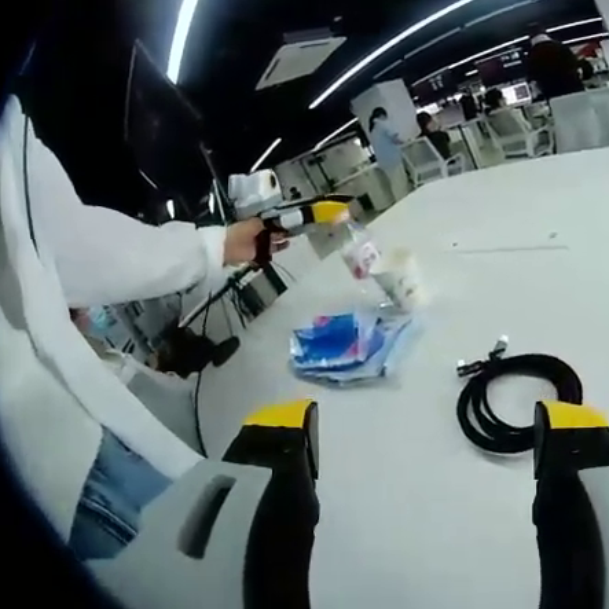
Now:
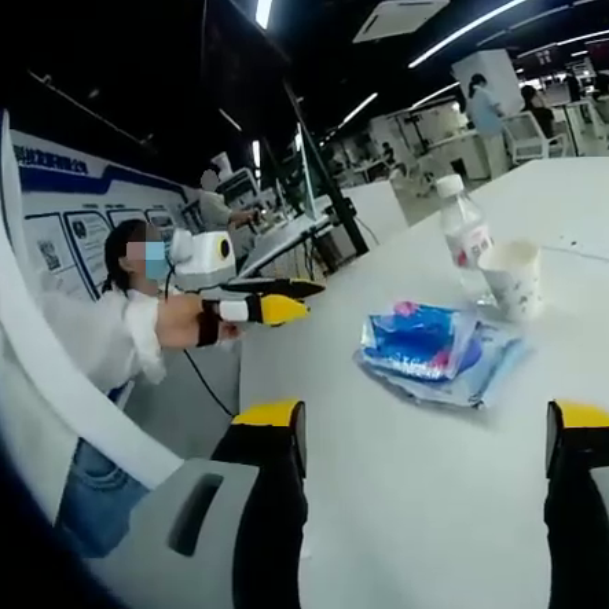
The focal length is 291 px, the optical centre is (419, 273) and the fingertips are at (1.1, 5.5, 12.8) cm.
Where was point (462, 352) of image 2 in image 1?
[368, 340]
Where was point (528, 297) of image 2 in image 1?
[414, 289]
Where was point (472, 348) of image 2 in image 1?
[376, 337]
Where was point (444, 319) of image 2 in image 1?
[351, 320]
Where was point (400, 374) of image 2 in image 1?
[325, 369]
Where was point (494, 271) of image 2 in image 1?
[380, 273]
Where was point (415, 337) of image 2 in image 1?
[331, 338]
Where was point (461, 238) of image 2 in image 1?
[354, 256]
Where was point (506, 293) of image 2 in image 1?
[395, 290]
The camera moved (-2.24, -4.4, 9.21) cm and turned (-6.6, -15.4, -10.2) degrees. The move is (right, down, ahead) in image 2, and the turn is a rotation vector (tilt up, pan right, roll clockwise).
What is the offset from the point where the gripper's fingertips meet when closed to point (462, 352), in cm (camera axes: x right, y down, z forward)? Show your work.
Same point in image 1: (368, 340)
Lens distortion: small
Without the rotation = (368, 340) rotated by (6.6, 15.4, 10.2) degrees = (439, 302)
Disparity in y = 302 - 352 = -50 px
Pixels from centre = 302 - 273 = 29 px
Depth = (focal length * move down - pixels from centre * move ahead) / disparity = (291 * (-4.4) - 29 * 9.21) / (-50) = (-1280.4 - 267.09) / (-50) = -1547.49 / (-50) = 30.9 cm
Right of the camera ~ 4.7 cm
Down from the camera ~ 8.7 cm
From the fingertips = (right, down, depth) - fingertips = (4.7, 8.7, 30.9) - (1.1, 5.5, 12.8) = (3.6, 3.2, 18.1) cm
If I closed now, would that point be between the fingertips? no
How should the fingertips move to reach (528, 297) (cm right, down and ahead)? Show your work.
Same point in image 1: (414, 289)
Lens distortion: small
Without the rotation = (414, 289) rotated by (6.6, 15.4, 10.2) degrees = (494, 261)
Disparity in y = 261 - 297 = -36 px
Pixels from centre = 261 - 273 = -12 px
Depth = (focal length * move down - pixels from centre * move ahead) / disparity = (291 * (-4.4) - (-12) * 9.21) / (-36) = (-1280.4 - (-110.52)) / (-36) = -1169.88 / (-36) = 32.5 cm
Right of the camera ~ 12.8 cm
Down from the camera ~ 2.8 cm
From the fingertips = (right, down, depth) - fingertips = (12.8, 2.8, 32.5) - (1.1, 5.5, 12.8) = (11.7, -2.7, 19.7) cm
If I closed now, would that point be between the fingertips? no
